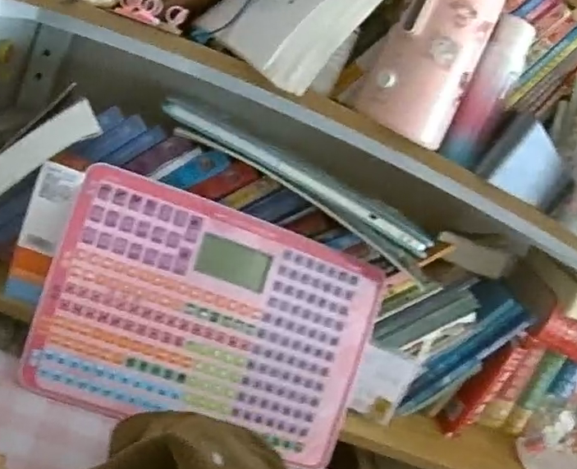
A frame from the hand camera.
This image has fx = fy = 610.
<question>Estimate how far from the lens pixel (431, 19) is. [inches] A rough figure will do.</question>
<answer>19</answer>
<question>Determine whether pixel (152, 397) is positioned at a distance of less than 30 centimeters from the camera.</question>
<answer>No</answer>
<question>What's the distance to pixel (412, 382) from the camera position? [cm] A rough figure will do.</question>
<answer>70</answer>
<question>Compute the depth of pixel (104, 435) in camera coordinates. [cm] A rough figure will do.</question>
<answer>49</answer>
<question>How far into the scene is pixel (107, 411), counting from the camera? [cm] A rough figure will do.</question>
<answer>52</answer>
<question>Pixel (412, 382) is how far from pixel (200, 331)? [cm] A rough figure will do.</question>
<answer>28</answer>
